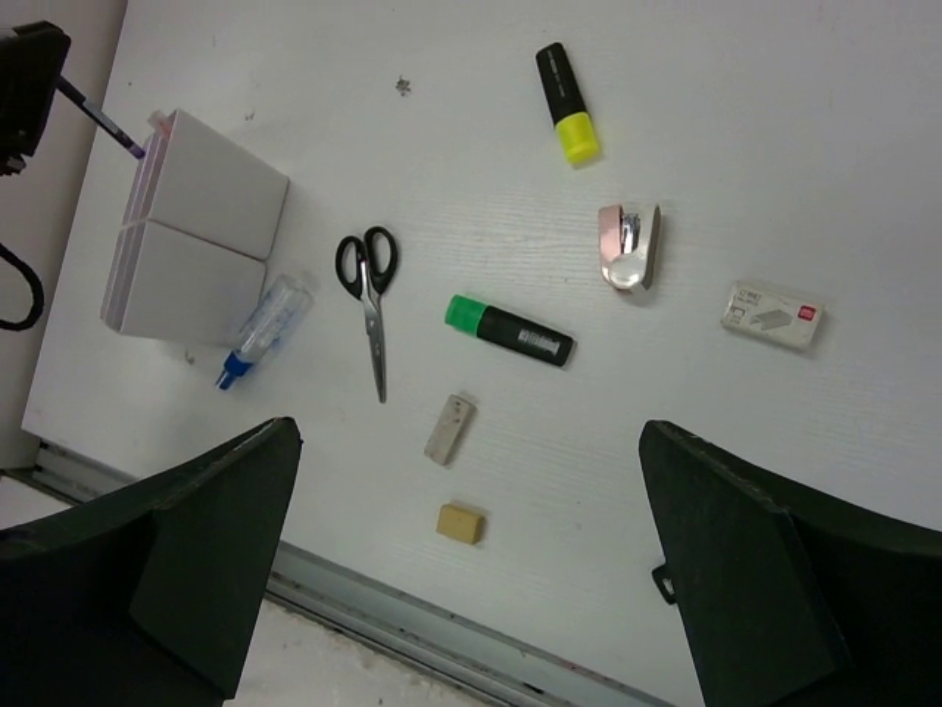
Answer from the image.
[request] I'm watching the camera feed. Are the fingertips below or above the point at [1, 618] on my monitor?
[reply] Above.
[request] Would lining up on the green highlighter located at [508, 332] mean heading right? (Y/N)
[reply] Y.
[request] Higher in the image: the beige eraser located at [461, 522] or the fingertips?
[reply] The fingertips.
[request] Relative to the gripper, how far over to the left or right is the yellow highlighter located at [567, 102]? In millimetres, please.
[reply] right: 76
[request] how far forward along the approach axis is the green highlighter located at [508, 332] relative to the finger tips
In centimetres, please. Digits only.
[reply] 22.0
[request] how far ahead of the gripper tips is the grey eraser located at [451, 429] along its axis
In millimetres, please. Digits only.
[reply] 171
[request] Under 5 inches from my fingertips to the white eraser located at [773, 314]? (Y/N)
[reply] N.
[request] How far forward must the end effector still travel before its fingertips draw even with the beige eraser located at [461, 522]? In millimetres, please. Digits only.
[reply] 109
